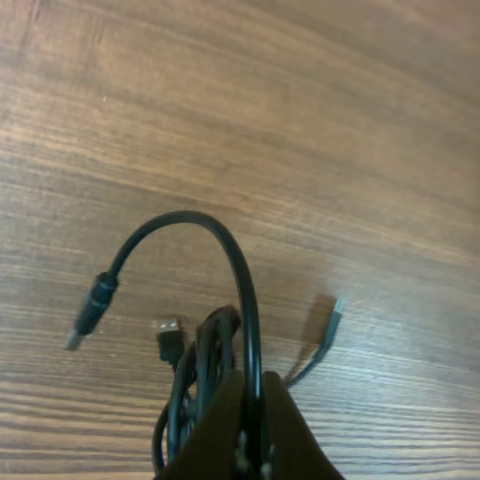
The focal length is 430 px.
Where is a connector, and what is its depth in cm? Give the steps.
Location: (100, 295)
Edge pixels: (74, 350), (108, 279)
Apparent span = √((108 - 74)² + (350 - 279)²) = 79 px
Real span ≈ 4.4 cm
Distance from the camera = focal length × real span / apparent span = 430 × 4.4 / 79 = 23.9 cm
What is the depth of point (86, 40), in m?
0.264
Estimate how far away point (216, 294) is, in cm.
27.8
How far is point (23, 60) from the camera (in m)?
0.248
